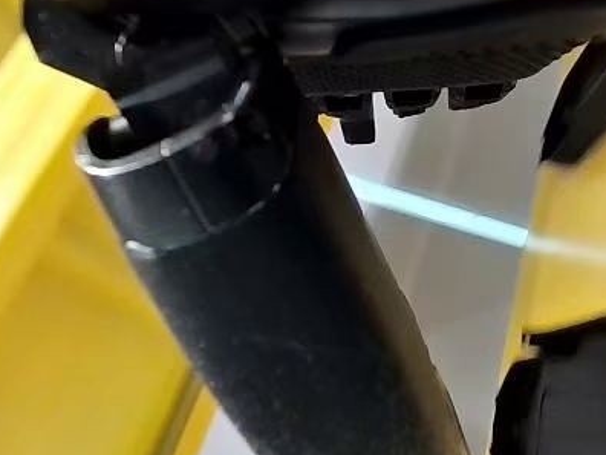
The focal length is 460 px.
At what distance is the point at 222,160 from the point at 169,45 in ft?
0.05

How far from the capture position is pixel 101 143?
6.6 cm

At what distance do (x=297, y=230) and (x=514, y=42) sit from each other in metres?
0.04

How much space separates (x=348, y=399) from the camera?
7.6 cm

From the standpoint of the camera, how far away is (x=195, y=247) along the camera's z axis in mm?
64

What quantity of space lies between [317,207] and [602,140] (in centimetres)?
50.4

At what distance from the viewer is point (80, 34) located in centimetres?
6.0

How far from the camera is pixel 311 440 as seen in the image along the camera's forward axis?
79mm

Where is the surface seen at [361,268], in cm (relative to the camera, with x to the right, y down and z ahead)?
(0.9, 0.6, 7.3)

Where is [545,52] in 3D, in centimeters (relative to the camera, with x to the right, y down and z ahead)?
(3.8, -2.7, 6.8)

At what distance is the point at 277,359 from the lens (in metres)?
0.07

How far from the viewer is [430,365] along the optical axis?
88mm

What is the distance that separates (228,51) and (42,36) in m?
0.02

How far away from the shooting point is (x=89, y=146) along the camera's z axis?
6.6cm

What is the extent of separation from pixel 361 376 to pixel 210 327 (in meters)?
0.03

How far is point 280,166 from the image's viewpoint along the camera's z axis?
62 millimetres

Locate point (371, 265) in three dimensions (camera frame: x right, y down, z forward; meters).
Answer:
(0.011, 0.006, 0.074)

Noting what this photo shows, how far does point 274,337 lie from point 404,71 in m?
0.05
